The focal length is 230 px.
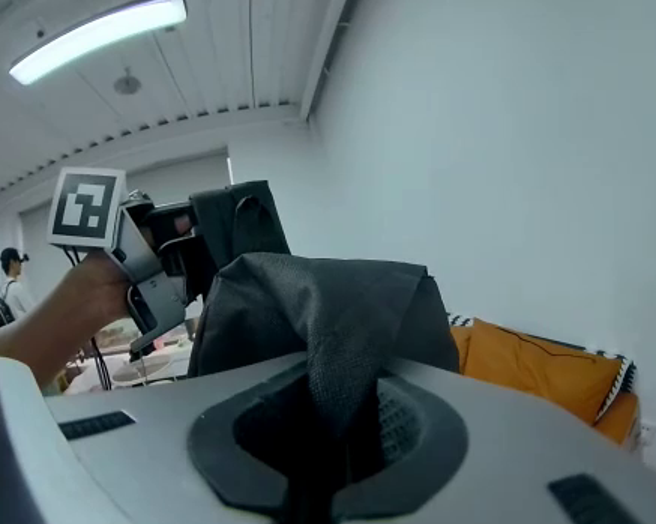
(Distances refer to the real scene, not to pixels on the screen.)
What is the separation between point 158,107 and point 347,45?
2.158 m

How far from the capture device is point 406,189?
4.300 feet

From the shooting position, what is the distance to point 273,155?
102.21 inches

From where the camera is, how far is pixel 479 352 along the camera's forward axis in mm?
786

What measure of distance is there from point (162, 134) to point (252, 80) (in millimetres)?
1329

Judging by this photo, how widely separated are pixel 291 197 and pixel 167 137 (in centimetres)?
176.7

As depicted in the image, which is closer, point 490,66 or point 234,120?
point 490,66

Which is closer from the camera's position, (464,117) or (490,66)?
(490,66)

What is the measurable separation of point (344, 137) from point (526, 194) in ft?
5.555

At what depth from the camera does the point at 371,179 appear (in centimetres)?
166.4

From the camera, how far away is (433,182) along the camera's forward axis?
1074 mm

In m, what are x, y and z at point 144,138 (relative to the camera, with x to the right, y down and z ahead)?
(-2.312, -1.468, 2.136)

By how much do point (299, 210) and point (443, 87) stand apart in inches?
82.17

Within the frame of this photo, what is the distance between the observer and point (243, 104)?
232.0 cm

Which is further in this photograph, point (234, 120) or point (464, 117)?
point (234, 120)

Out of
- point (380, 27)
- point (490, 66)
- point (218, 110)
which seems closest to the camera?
point (490, 66)

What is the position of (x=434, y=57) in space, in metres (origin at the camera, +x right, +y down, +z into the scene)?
(0.510, -0.951, 0.761)

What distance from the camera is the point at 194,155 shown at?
2596 millimetres

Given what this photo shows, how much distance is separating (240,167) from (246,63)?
1.181 meters

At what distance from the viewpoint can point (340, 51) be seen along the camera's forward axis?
1543mm

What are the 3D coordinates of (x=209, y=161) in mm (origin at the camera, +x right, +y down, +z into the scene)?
(-1604, -1315, 2663)

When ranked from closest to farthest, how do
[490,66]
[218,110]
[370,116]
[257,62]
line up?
[490,66] → [370,116] → [257,62] → [218,110]

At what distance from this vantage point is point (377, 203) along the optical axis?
1667 mm
